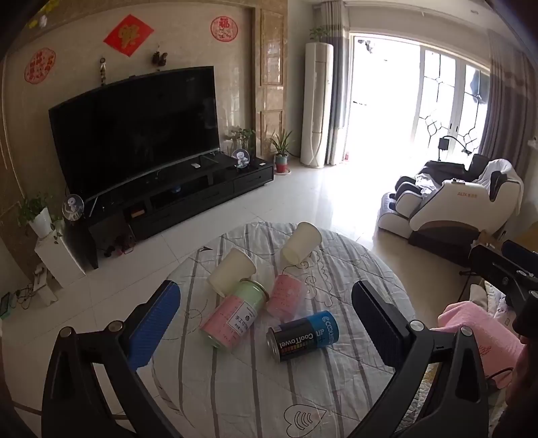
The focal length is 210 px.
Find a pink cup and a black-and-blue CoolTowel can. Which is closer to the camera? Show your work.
Pink cup: pixel (286, 296), depth ≈ 35.2 cm
Black-and-blue CoolTowel can: pixel (303, 335), depth ≈ 28.7 cm
Compare the depths: 28.7 < 35.2
Closer: black-and-blue CoolTowel can
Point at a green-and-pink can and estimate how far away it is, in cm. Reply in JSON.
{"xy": [232, 317], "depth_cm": 31.0}
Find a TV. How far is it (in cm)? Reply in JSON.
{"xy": [135, 128], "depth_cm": 126.6}
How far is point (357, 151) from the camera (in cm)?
301.0
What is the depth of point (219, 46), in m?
1.441
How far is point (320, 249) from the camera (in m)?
0.520
